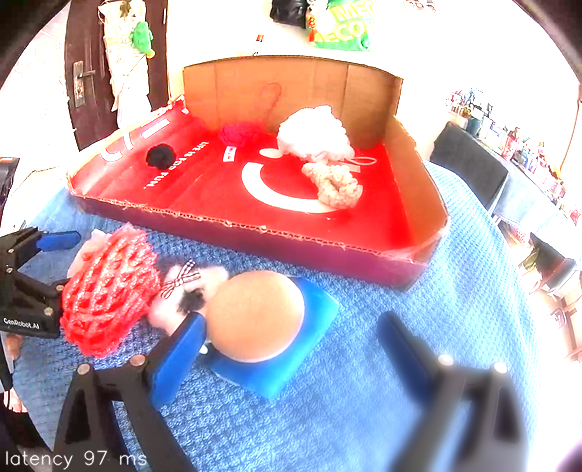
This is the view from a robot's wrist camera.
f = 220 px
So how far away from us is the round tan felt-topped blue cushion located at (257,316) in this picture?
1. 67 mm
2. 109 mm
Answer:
2
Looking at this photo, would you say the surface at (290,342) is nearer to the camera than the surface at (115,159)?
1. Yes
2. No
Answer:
1
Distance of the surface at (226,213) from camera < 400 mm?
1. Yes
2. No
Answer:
1
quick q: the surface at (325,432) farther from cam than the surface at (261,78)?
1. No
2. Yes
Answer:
1
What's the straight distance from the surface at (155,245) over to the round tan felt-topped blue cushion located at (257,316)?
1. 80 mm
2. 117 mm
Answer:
2
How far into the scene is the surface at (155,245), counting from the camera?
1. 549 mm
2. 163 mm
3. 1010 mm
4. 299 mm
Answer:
2
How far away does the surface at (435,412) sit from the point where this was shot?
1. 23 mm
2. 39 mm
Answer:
2
